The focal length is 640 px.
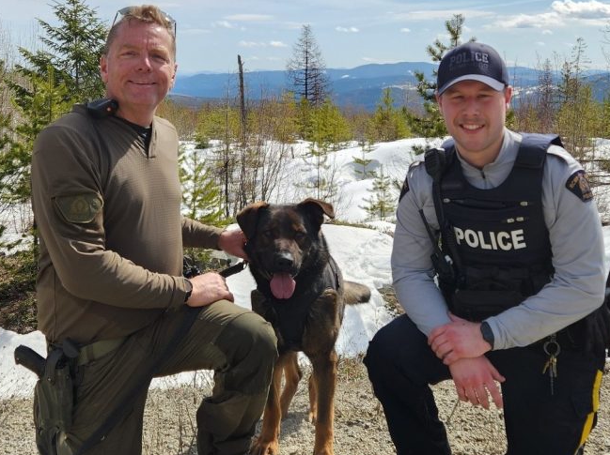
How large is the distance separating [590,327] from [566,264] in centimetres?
34

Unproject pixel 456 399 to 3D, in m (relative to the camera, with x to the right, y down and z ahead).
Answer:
(1.05, 1.19, 4.34)

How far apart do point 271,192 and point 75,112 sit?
11667 mm

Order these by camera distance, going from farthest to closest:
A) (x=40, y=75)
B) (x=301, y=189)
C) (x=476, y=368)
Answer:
(x=301, y=189) > (x=40, y=75) > (x=476, y=368)

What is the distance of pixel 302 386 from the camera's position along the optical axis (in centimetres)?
490

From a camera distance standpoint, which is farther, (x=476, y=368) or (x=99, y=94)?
(x=99, y=94)

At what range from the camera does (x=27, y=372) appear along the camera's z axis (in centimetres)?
702

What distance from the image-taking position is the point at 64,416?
2738mm

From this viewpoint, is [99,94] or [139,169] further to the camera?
[99,94]

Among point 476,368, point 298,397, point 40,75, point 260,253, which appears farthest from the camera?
point 40,75

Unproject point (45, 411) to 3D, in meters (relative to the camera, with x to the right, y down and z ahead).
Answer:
(-1.15, 0.82, 2.84)

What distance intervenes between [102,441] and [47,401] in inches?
12.2

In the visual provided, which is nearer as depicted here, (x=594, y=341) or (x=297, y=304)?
(x=594, y=341)

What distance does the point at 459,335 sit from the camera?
2.58 metres

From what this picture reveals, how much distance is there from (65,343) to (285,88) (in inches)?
1107

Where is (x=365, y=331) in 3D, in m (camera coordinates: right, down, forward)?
(0.74, 1.29, 7.85)

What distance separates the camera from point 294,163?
21.8 m

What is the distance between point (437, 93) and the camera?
275 cm

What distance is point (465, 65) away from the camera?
2635 mm

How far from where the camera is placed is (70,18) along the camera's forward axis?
953 cm

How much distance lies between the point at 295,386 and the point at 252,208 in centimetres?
123

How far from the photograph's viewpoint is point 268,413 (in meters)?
3.49

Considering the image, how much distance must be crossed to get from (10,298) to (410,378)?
8521mm
